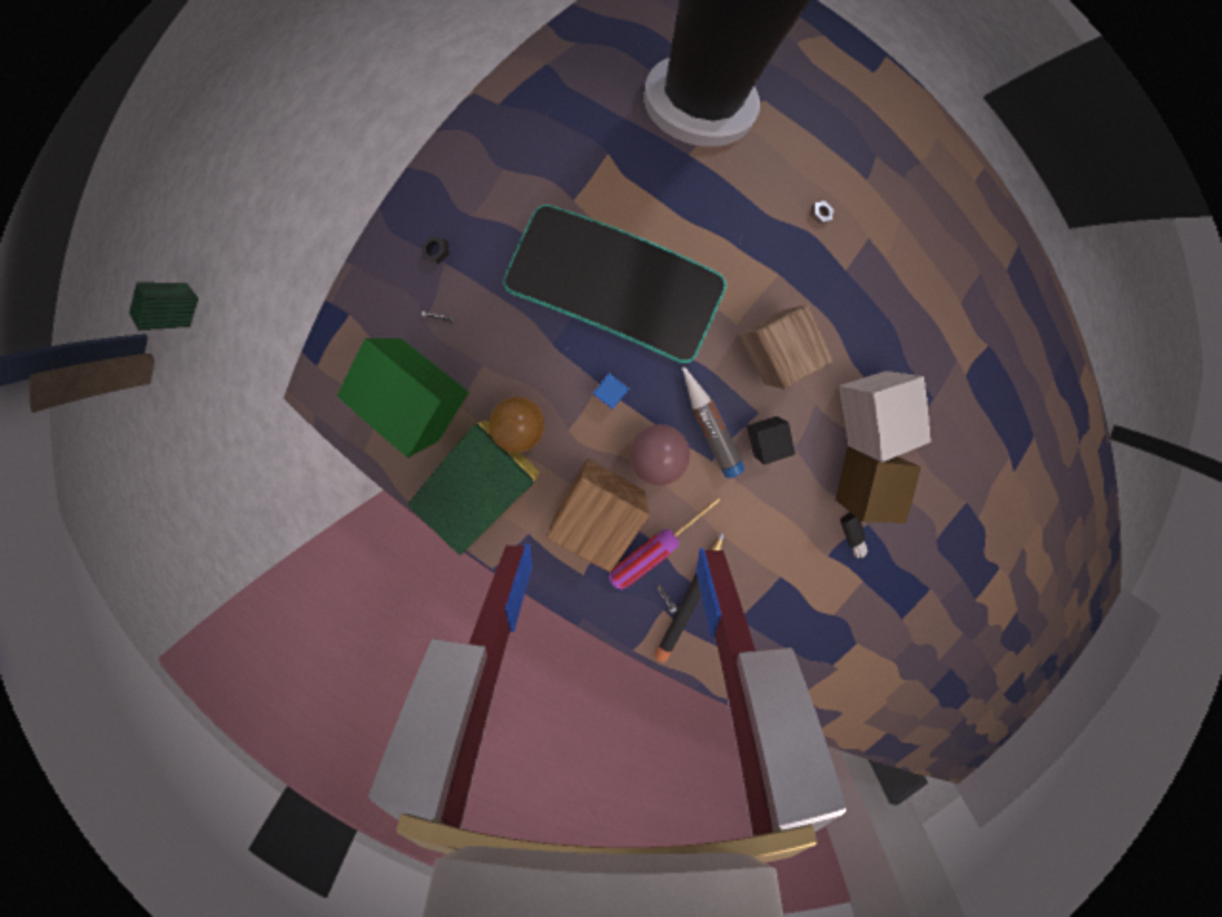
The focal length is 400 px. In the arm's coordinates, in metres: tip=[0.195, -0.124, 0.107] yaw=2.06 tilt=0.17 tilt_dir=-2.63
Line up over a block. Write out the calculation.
Block: pixel (610, 390)
Where the gripper would land: (616, 469)
Offset right in the picture ~ -0.006 m
Offset up in the picture ~ 0.061 m
Picture right, in the arm's axes = (cos(yaw), sin(yaw)) = (cos(2.06), sin(2.06)) = (-0.470, 0.883)
Picture up, in the arm's axes = (-sin(yaw), cos(yaw)) = (-0.883, -0.470)
Move = offset right * picture right + offset up * picture up = -0.006 * (-0.470, 0.883) + 0.061 * (-0.883, -0.470) = (-0.051, -0.034) m
Target = tip + move = (0.195, -0.124) + (-0.051, -0.034) = (0.144, -0.158) m
Length of the move = sqrt((-0.051)**2 + (-0.034)**2) = 0.061 m
Already lined up (within 0.02 m)? 0.061 >= 0.02, so no
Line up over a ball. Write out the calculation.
Ball: pixel (659, 455)
Where the gripper would land: (616, 469)
Offset right in the picture ~ 0.028 m
Offset up in the picture ~ 0.023 m
Picture right, in the arm's axes = (cos(yaw), sin(yaw)) = (cos(2.06), sin(2.06)) = (-0.470, 0.883)
Picture up, in the arm's axes = (-sin(yaw), cos(yaw)) = (-0.883, -0.470)
Move = offset right * picture right + offset up * picture up = 0.028 * (-0.470, 0.883) + 0.023 * (-0.883, -0.470) = (-0.033, 0.014) m
Target = tip + move = (0.195, -0.124) + (-0.033, 0.014) = (0.162, -0.110) m
Length of the move = sqrt((-0.033)**2 + 0.014**2) = 0.036 m
Already lined up (within 0.02 m)? 0.036 >= 0.02, so no
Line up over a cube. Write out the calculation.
Cube: pixel (598, 516)
Where the gripper would land: (616, 469)
Offset right in the picture ~ -0.011 m
Offset up in the picture ~ -0.018 m
Picture right, in the arm's axes = (cos(yaw), sin(yaw)) = (cos(2.06), sin(2.06)) = (-0.470, 0.883)
Picture up, in the arm's axes = (-sin(yaw), cos(yaw)) = (-0.883, -0.470)
Move = offset right * picture right + offset up * picture up = -0.011 * (-0.470, 0.883) + (-0.018) * (-0.883, -0.470) = (0.021, -0.001) m
Target = tip + move = (0.195, -0.124) + (0.021, -0.001) = (0.216, -0.125) m
Length of the move = sqrt(0.021**2 + (-0.001)**2) = 0.021 m
Already lined up (within 0.02 m)? 0.021 >= 0.02, so no
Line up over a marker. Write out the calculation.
Marker: pixel (715, 428)
Where the gripper would land: (616, 469)
Offset right in the picture ~ 0.069 m
Offset up in the picture ~ 0.037 m
Picture right, in the arm's axes = (cos(yaw), sin(yaw)) = (cos(2.06), sin(2.06)) = (-0.470, 0.883)
Picture up, in the arm's axes = (-sin(yaw), cos(yaw)) = (-0.883, -0.470)
Move = offset right * picture right + offset up * picture up = 0.069 * (-0.470, 0.883) + 0.037 * (-0.883, -0.470) = (-0.065, 0.044) m
Target = tip + move = (0.195, -0.124) + (-0.065, 0.044) = (0.130, -0.080) m
Length of the move = sqrt((-0.065)**2 + 0.044**2) = 0.078 m
Already lined up (within 0.02 m)? 0.078 >= 0.02, so no
